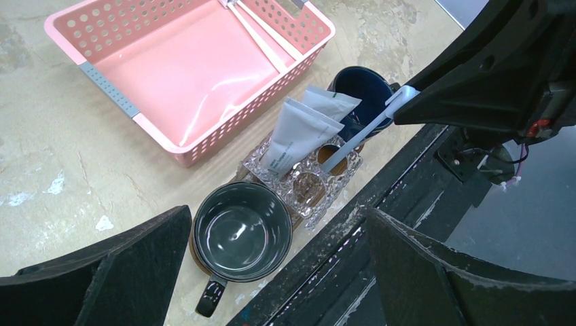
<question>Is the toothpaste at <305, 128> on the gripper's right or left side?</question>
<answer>Right</answer>
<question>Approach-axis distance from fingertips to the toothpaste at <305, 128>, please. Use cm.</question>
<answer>10.0 centimeters</answer>
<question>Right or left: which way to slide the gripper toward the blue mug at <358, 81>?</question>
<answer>Right</answer>
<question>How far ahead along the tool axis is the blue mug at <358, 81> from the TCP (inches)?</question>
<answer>10.2 inches</answer>
